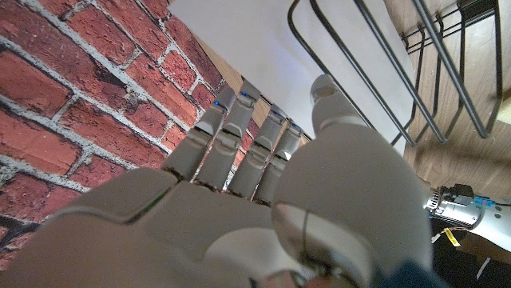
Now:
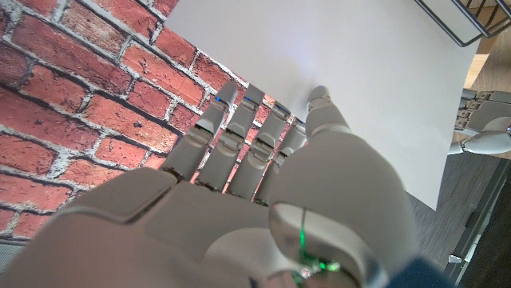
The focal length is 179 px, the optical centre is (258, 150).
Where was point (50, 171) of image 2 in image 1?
out of view
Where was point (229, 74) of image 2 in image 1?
[130, 127]
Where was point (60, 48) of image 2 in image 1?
out of view
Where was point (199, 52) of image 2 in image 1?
[77, 96]
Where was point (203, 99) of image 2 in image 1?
[78, 163]
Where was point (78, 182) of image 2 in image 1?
out of view
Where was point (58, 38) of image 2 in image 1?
out of view
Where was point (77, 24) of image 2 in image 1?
out of view
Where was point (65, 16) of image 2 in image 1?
out of view
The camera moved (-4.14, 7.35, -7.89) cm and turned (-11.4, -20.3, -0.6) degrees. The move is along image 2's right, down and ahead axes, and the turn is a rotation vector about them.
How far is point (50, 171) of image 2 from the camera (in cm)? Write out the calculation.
In image 1: out of view, so can't triangulate
Depth ~ 37.7 cm
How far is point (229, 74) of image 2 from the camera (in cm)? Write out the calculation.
In image 1: (130, 127)
Lens distortion: small, but non-square pixels can throw off triangulation
Depth ~ 51.6 cm
